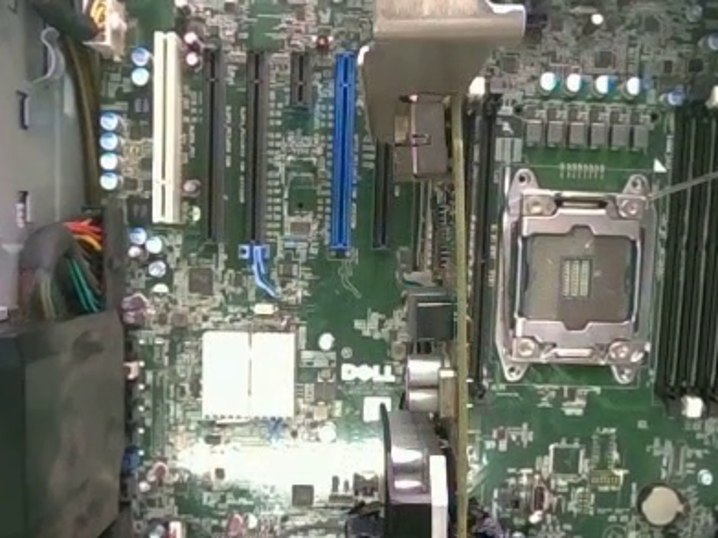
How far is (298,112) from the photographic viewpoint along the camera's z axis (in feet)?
1.144

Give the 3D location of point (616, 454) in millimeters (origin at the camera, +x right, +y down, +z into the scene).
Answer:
(130, 94, 355)

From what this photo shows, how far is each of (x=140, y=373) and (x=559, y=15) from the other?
0.264m

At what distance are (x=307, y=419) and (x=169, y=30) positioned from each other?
0.642 feet

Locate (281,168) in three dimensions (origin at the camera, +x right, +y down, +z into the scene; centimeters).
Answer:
(-3.6, -4.8, 35.0)

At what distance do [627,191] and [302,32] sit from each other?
173 millimetres

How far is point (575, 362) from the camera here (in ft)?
1.147

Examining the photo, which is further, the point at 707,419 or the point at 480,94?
the point at 707,419

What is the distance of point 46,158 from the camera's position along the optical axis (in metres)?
0.312

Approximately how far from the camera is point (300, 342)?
353mm

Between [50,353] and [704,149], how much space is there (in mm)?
303

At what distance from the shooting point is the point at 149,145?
349 millimetres

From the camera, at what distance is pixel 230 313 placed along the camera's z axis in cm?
35.2

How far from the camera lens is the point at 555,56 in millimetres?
347

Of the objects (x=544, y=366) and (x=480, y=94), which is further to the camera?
(x=544, y=366)

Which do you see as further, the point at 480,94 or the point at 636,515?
the point at 636,515

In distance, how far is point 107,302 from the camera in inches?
12.95

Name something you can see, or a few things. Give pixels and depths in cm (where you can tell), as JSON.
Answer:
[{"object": "gpu", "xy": [425, 474]}, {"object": "motherboard", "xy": [259, 254], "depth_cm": 34.1}, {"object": "CPU socket", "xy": [581, 270], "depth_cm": 34.9}]
